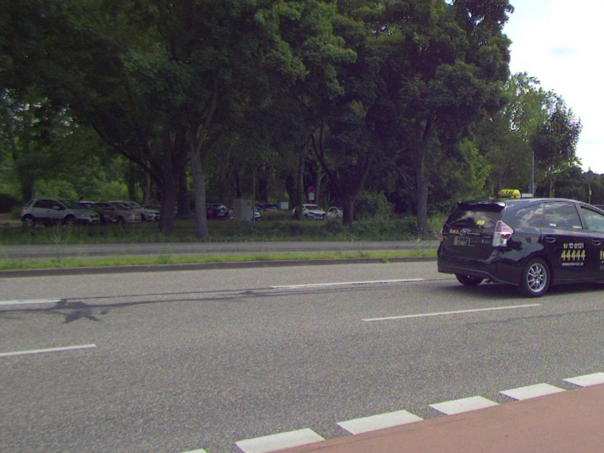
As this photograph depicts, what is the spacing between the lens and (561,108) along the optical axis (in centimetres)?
3223

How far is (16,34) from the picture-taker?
21.7 meters

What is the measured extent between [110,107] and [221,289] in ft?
76.4

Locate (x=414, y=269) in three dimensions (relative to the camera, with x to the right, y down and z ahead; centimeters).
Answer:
(227, 83, 1247)

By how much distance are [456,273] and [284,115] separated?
17.4 meters

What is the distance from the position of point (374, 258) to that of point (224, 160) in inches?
2179

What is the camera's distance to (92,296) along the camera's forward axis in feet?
30.3

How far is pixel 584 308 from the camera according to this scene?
8147 millimetres

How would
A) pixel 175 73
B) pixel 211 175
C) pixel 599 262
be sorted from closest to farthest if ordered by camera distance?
pixel 599 262 < pixel 175 73 < pixel 211 175

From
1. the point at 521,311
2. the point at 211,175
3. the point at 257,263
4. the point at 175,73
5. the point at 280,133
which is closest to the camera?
the point at 521,311

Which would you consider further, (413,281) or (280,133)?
(280,133)

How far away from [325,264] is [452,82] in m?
17.6

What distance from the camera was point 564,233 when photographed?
1006 cm

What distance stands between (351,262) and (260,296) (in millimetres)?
4798

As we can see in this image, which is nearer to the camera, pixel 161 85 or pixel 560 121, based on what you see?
pixel 161 85

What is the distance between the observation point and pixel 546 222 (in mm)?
9865

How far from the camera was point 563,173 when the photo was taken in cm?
6973

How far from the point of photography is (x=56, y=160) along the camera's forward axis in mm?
57862

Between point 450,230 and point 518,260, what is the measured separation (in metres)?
1.20

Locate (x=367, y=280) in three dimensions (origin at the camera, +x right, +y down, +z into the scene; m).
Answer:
(1.16, 0.90, 10.94)

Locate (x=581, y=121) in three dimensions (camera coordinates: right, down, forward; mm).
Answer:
(14724, -5325, 31329)

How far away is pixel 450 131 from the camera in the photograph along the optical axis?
30.2 m
